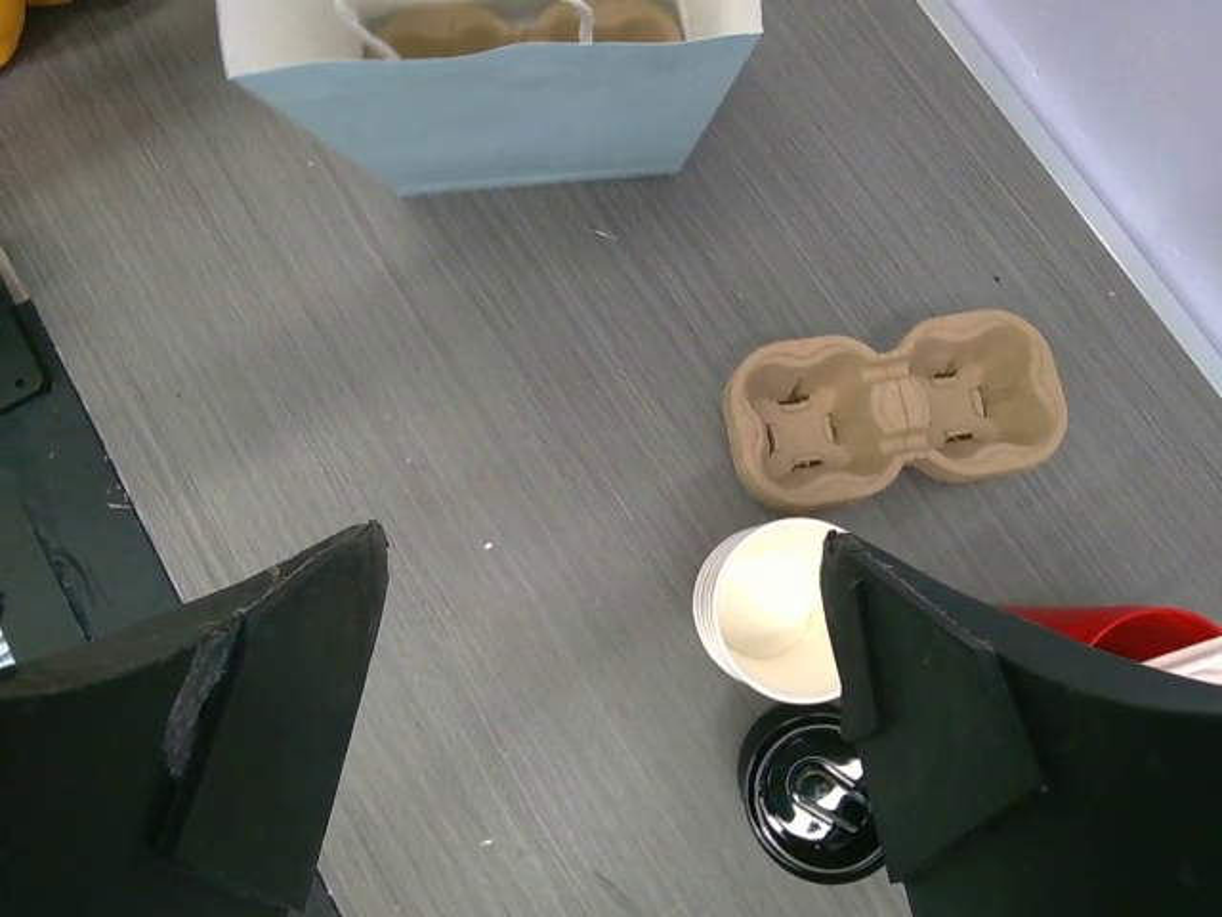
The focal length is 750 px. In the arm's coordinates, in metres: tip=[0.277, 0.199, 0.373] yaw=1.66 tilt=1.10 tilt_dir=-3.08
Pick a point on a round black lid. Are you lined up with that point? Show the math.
Round black lid: pixel (799, 772)
Going straight down, the gripper lands at: (577, 606)
Gap right in the picture ≈ 0.128 m
Gap up in the picture ≈ -0.096 m
Picture right, in the arm's axes = (cos(yaw), sin(yaw)) = (cos(1.66), sin(1.66)) = (-0.089, 0.996)
Picture up, in the arm's axes = (-sin(yaw), cos(yaw)) = (-0.996, -0.089)
Move = gap right × picture right + gap up × picture up = 0.128 × (-0.089, 0.996) + (-0.096) × (-0.996, -0.089) = (0.084, 0.136) m
New position = tip + move = (0.277, 0.199) + (0.084, 0.136) = (0.361, 0.335) m
Distance to move = √(0.084² + 0.136²) = 0.160 m
Lined up (within 0.02 m)? 0.160 ≥ 0.02, so no
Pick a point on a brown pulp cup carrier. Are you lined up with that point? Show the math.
Brown pulp cup carrier: pixel (829, 415)
Going straight down, the gripper lands at: (577, 606)
Gap right in the picture ≈ 0.168 m
Gap up in the picture ≈ 0.128 m
Picture right, in the arm's axes = (cos(yaw), sin(yaw)) = (cos(1.66), sin(1.66)) = (-0.089, 0.996)
Picture up, in the arm's axes = (-sin(yaw), cos(yaw)) = (-0.996, -0.089)
Move = gap right × picture right + gap up × picture up = 0.168 × (-0.089, 0.996) + 0.128 × (-0.996, -0.089) = (-0.142, 0.156) m
New position = tip + move = (0.277, 0.199) + (-0.142, 0.156) = (0.135, 0.355) m
Distance to move = √((-0.142)² + 0.156²) = 0.211 m
Lined up (within 0.02 m)? 0.211 ≥ 0.02, so no
